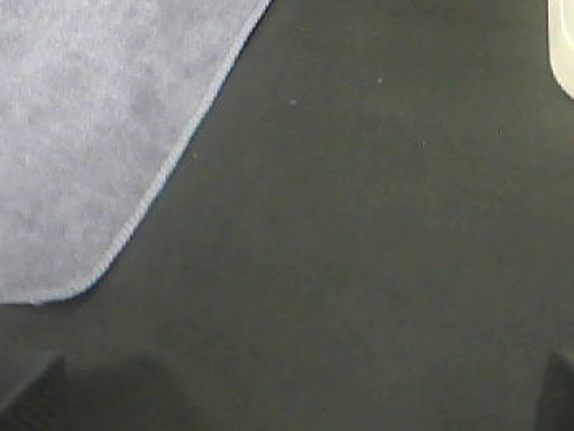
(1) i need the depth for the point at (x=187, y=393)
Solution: 14.8 inches
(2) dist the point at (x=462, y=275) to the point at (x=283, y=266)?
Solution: 3.4 inches
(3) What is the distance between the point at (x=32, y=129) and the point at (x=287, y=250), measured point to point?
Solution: 6.1 inches
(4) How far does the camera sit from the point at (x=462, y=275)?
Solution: 15.3 inches
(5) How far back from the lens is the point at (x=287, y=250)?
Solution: 15.7 inches
